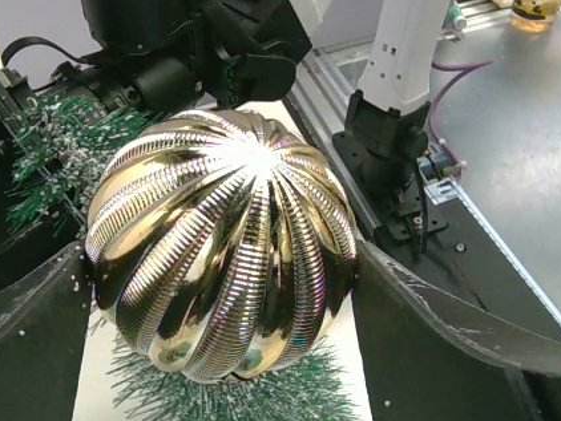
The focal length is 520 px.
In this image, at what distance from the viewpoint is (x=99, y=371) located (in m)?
0.552

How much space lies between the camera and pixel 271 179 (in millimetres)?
131

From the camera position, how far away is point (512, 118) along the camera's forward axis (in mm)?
770

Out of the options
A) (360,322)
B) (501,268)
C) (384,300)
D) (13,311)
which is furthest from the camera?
(501,268)

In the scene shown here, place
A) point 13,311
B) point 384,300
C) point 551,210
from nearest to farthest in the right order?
point 13,311 → point 384,300 → point 551,210

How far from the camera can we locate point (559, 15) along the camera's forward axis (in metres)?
0.932

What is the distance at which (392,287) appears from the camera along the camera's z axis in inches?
4.52

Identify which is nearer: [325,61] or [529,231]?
[529,231]

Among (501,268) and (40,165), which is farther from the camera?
(501,268)

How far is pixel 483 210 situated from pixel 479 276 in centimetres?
10.1

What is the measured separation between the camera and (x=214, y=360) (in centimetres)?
13.7

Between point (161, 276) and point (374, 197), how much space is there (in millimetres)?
568

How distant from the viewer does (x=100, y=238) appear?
0.131 metres

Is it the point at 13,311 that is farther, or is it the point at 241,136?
the point at 241,136

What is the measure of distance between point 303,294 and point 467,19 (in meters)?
0.939

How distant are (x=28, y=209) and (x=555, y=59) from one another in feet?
2.830

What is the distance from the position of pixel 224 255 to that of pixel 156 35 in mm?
199

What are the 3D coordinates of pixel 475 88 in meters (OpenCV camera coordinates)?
(0.296, -0.188, 0.818)

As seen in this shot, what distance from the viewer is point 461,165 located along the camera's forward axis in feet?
2.302

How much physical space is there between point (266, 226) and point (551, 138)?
725 mm

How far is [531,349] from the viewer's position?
80mm

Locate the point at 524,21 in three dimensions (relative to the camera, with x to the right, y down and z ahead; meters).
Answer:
(0.405, -0.316, 0.891)

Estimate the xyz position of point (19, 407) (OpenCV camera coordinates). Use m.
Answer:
(-0.046, 0.035, 0.088)
